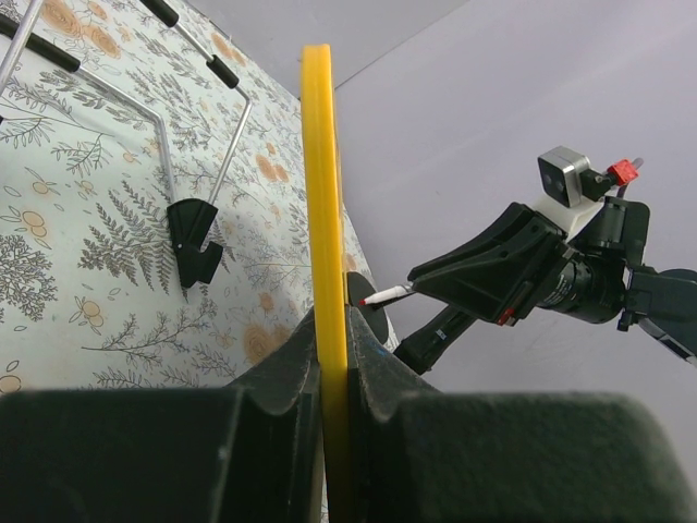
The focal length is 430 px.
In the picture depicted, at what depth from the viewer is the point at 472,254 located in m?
0.386

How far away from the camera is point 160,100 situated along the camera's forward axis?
0.405m

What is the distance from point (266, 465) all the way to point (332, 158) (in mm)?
59

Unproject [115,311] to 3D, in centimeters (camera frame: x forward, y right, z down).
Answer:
(26.3, -13.9, 2.8)

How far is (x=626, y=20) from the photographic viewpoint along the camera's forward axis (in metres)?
0.643

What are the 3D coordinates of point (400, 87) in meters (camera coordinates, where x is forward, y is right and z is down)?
(0.806, 0.114, -0.336)

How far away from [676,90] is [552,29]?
0.209 meters

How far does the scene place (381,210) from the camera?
2.607 ft

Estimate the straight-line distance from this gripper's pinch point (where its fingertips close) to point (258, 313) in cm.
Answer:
25.8

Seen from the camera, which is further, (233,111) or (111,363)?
(233,111)

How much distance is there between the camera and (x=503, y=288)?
375 millimetres

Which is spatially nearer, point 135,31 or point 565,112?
point 135,31

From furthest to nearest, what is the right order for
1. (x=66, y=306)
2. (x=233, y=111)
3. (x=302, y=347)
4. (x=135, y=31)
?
1. (x=233, y=111)
2. (x=135, y=31)
3. (x=66, y=306)
4. (x=302, y=347)

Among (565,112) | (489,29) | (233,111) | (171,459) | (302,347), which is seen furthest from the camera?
(489,29)

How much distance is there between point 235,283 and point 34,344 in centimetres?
18.3

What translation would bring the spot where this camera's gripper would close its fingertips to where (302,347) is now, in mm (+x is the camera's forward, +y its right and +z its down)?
(-44, -8, 2)

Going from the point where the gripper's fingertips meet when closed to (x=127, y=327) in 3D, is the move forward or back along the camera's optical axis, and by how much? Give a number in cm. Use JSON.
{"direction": "forward", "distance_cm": 11.6}

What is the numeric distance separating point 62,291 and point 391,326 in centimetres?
53.4

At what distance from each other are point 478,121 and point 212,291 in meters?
0.577

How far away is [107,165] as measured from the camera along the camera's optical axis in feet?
1.017

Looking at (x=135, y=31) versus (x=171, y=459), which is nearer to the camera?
(x=171, y=459)

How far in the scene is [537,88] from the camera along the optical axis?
2.270 feet

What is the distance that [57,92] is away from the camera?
0.298 m

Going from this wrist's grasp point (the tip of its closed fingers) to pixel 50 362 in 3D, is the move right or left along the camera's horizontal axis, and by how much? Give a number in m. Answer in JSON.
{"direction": "left", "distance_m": 0.147}

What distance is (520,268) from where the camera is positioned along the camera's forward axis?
1.197 ft

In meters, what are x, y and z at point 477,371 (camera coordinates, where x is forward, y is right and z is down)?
(0.692, 0.224, 0.172)

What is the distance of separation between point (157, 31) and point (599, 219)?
49.5cm
